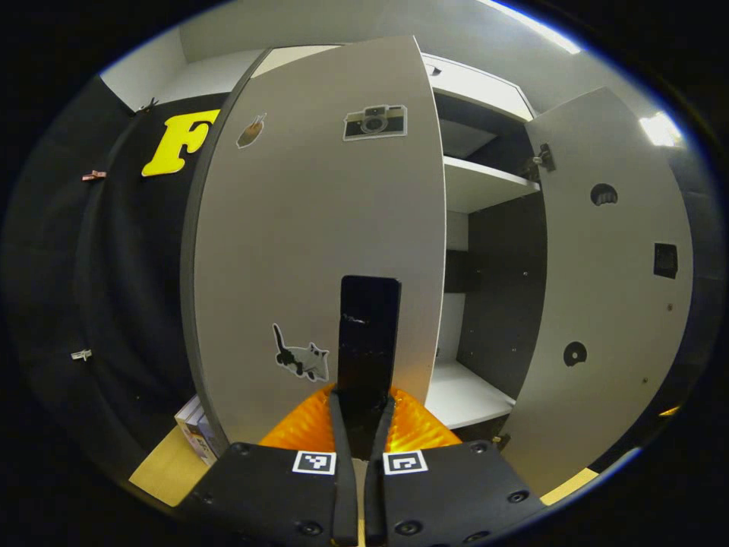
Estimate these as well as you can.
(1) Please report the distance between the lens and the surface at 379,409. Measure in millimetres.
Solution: About 111 mm
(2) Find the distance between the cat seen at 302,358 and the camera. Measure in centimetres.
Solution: About 17.0 cm
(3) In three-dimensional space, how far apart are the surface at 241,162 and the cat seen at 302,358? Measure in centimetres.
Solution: About 18.4 cm
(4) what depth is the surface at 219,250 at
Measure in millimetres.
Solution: About 160 mm
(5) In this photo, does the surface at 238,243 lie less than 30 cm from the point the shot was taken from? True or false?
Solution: True
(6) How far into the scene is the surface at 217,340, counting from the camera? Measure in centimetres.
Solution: About 16.5 cm
